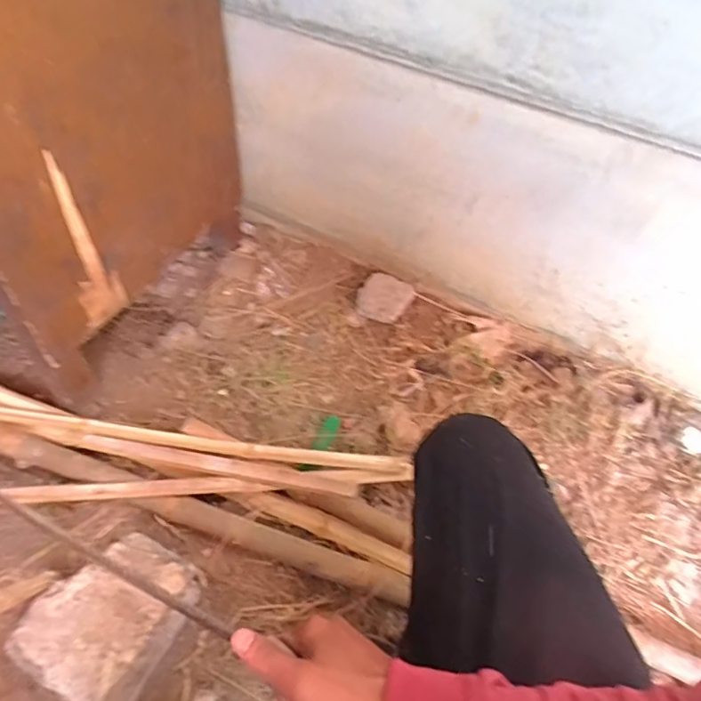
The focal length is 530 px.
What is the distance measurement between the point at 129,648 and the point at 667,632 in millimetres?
737

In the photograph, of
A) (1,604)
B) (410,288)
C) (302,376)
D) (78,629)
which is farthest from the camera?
(410,288)

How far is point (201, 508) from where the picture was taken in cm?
78.1

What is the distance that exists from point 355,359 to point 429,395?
0.156 m

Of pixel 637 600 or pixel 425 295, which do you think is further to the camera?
pixel 425 295

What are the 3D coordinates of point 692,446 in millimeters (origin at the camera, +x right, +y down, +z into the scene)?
(570, 159, 884)

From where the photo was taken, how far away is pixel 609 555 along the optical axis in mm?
814

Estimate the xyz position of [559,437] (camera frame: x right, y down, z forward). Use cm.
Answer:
(34.9, 14.5, 88.8)

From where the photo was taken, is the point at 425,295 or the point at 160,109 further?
the point at 425,295

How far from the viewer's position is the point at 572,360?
3.260 ft

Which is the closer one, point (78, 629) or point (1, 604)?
point (1, 604)

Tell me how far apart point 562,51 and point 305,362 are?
2.035 ft

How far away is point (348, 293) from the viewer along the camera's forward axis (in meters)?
1.082

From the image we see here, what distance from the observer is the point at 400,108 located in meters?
0.855

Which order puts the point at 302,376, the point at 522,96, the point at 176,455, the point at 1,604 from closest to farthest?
the point at 1,604, the point at 522,96, the point at 176,455, the point at 302,376

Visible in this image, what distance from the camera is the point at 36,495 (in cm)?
77.4

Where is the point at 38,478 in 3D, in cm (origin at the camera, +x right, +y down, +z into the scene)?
(-49.8, 20.4, 84.7)

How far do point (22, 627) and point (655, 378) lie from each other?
3.345ft

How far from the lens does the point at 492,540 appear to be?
0.462 metres

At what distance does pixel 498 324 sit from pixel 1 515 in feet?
2.995

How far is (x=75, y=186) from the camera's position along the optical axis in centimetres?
70.8

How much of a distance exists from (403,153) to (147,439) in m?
0.635

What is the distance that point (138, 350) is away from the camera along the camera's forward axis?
1006 millimetres
